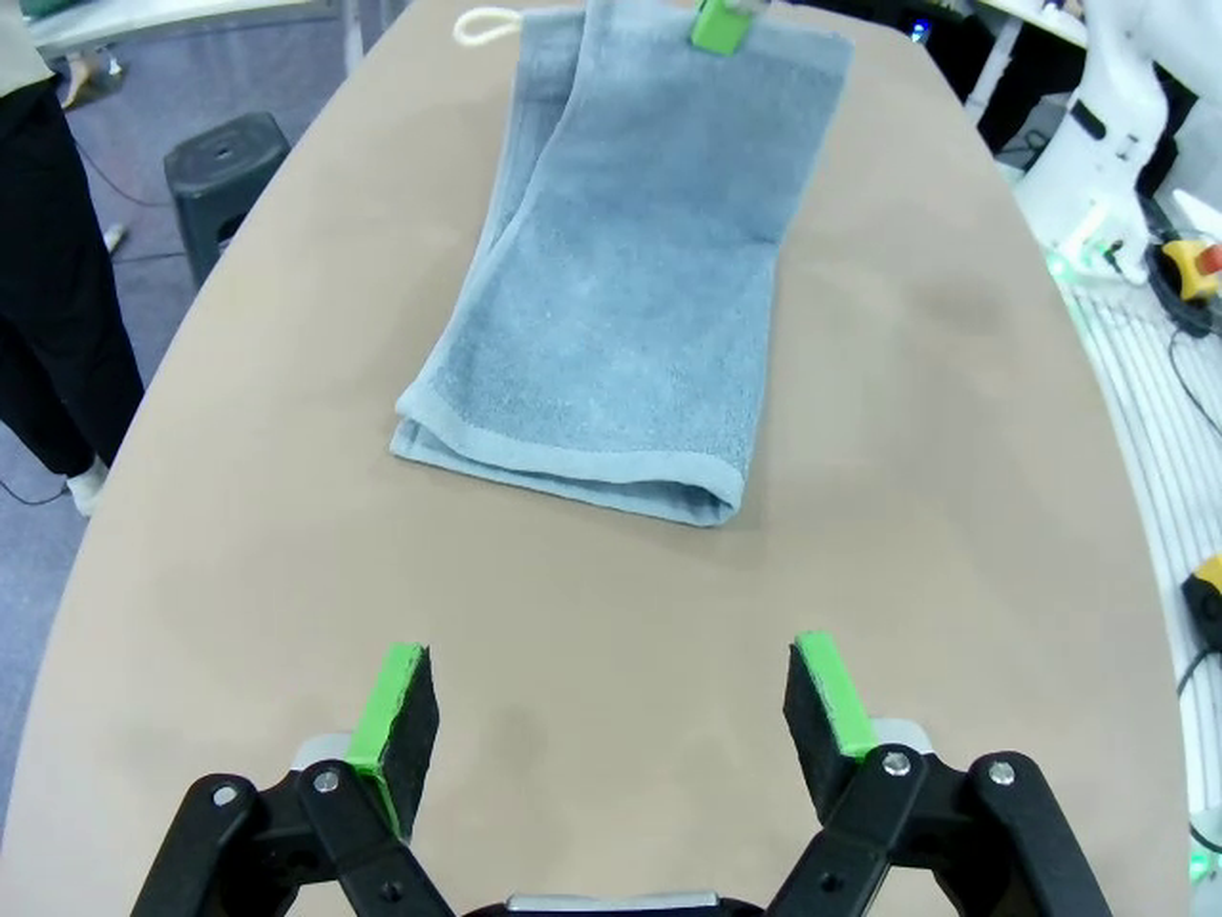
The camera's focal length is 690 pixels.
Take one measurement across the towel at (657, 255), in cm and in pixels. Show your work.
Real size ≈ 17.5 cm
Opposite edges: (489, 214), (773, 284)
Size in pixels = √((773 - 489)² + (284 - 214)²) = 292 px
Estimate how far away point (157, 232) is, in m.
1.66
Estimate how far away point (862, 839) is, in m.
0.08
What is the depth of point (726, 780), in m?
0.26
